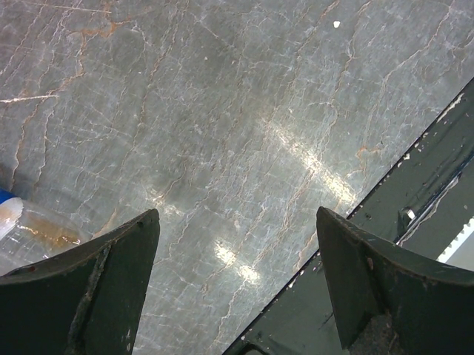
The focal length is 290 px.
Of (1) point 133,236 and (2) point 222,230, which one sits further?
(2) point 222,230

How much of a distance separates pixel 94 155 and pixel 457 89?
0.384 meters

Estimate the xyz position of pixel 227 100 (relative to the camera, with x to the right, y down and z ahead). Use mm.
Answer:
(-13, -76, 281)

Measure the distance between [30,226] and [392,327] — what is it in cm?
30.3

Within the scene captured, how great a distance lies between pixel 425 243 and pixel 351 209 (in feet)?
0.328

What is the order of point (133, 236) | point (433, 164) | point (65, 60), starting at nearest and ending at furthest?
point (133, 236), point (65, 60), point (433, 164)

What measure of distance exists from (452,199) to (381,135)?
114mm

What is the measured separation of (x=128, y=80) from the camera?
0.873 feet

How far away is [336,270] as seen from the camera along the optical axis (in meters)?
0.119

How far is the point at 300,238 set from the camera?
0.306 meters

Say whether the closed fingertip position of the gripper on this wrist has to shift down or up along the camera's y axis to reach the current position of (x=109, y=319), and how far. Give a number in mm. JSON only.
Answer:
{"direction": "down", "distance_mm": 26}

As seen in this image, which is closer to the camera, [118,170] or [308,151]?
[118,170]

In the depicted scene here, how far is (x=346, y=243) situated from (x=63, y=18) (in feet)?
0.968

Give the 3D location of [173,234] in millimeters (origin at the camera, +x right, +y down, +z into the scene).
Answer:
(-68, 56, 286)

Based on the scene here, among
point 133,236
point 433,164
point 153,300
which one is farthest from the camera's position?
point 433,164

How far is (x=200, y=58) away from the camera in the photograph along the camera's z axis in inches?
10.76

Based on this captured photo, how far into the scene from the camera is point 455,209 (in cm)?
32.6

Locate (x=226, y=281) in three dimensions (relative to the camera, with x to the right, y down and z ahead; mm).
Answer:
(-16, 107, 299)

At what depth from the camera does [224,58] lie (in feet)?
0.907

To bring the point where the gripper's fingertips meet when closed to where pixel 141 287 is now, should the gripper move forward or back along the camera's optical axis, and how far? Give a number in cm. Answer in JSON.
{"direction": "back", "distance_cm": 2.7}

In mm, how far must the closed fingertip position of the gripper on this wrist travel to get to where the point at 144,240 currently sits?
47

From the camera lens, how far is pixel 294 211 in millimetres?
302

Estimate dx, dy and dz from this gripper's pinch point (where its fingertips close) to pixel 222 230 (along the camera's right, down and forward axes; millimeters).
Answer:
(-17, 33, 144)

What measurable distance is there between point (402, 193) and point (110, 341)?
316 millimetres

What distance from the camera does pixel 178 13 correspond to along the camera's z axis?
0.266 m

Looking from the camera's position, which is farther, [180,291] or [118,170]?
[180,291]

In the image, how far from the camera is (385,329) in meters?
0.079
